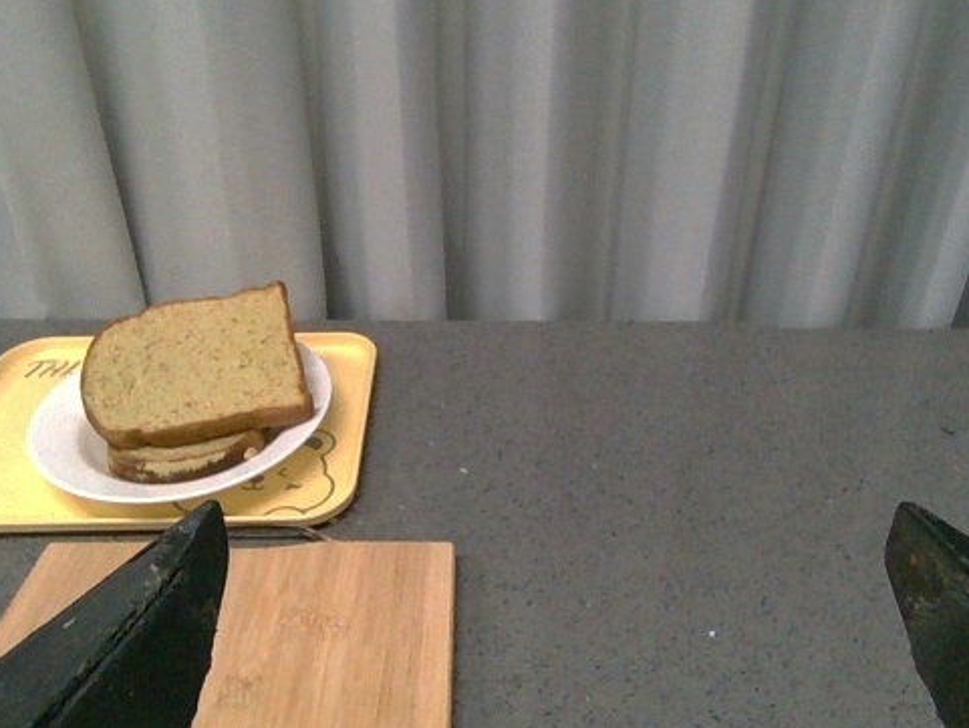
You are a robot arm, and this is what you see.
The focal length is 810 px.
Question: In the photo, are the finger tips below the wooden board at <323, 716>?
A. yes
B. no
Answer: B

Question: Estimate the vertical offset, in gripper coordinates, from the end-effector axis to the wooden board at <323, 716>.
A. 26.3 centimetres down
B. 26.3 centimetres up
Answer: A

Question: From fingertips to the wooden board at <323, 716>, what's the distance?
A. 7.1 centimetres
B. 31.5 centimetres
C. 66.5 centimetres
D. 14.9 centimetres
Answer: B

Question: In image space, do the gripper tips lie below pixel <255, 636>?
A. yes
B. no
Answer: B

